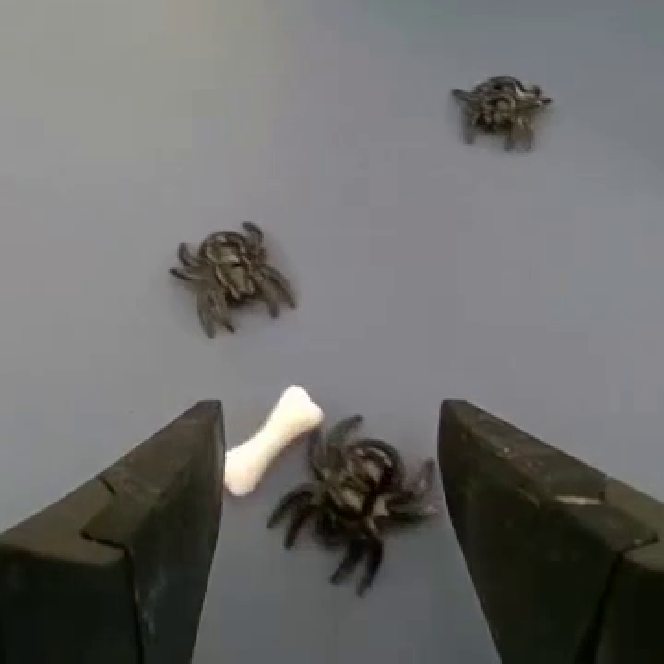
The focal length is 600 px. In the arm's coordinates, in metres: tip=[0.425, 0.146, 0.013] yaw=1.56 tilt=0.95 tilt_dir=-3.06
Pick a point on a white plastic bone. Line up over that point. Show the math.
White plastic bone: at (294, 417)
Going straight down, the gripper lands at: (339, 457)
Error right in the image ≈ -0.008 m
Error up in the image ≈ 0.008 m
Image right, in the arm's axes = (cos(yaw), sin(yaw)) = (cos(1.56), sin(1.56)) = (0.011, 1.000)
Image up, in the arm's axes = (-sin(yaw), cos(yaw)) = (-1.000, 0.011)
Move = error right * image right + error up * image up = -0.008 * (0.011, 1.000) + 0.008 * (-1.000, 0.011) = (-0.008, -0.008) m
Target = tip + move = (0.425, 0.146) + (-0.008, -0.008) = (0.417, 0.138) m
Distance to move = sqrt((-0.008)^2 + (-0.008)^2) = 0.011 m
Lined up before the move (within 0.02 m)? 0.011 < 0.02, so yes
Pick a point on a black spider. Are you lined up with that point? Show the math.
Black spider: at (233, 277)
Going straight down, the gripper lands at: (339, 457)
Error right in the image ≈ -0.022 m
Error up in the image ≈ 0.045 m
Image right, in the arm's axes = (cos(yaw), sin(yaw)) = (cos(1.56), sin(1.56)) = (0.011, 1.000)
Image up, in the arm's axes = (-sin(yaw), cos(yaw)) = (-1.000, 0.011)
Move = error right * image right + error up * image up = -0.022 * (0.011, 1.000) + 0.045 * (-1.000, 0.011) = (-0.045, -0.022) m
Target = tip + move = (0.425, 0.146) + (-0.045, -0.022) = (0.380, 0.124) m
Distance to move = sqrt((-0.045)^2 + (-0.022)^2) = 0.050 m
Lined up (within 0.02 m)? 0.050 >= 0.02, so no
